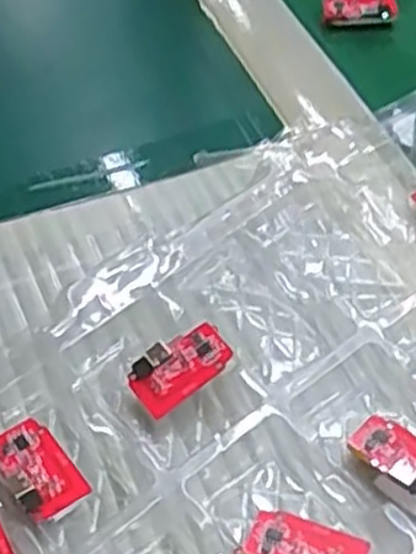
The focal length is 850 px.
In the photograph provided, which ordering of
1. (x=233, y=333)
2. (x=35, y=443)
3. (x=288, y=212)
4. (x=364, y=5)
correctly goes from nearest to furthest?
(x=35, y=443) → (x=233, y=333) → (x=288, y=212) → (x=364, y=5)

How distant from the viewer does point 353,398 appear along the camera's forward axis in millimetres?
298

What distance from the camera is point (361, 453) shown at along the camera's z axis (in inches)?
10.74

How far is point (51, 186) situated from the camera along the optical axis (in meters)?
0.372

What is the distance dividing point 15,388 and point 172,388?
5.4 cm

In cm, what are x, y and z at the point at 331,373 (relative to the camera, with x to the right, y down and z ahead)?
(4.3, 3.4, 29.8)

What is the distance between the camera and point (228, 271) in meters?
0.322

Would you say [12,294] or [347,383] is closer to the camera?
[347,383]

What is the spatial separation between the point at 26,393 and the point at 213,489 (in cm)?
7.3

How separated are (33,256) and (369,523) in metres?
0.170

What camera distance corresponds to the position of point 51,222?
1.172 feet

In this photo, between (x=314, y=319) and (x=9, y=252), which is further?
(x=9, y=252)

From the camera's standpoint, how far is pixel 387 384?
30.2 centimetres

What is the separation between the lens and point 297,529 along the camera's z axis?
257 mm

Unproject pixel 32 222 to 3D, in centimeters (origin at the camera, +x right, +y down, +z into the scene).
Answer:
(-7.3, -2.3, 35.8)

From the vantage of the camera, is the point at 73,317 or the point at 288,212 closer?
the point at 73,317

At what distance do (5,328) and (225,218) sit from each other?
0.307ft

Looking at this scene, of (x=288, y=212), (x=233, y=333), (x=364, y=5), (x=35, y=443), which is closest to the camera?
(x=35, y=443)

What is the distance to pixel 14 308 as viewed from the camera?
328mm

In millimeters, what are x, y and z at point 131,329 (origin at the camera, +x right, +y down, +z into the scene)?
(-28, 19, 310)

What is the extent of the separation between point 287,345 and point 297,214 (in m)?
0.062

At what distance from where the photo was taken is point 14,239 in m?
0.350

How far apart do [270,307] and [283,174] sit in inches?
2.29
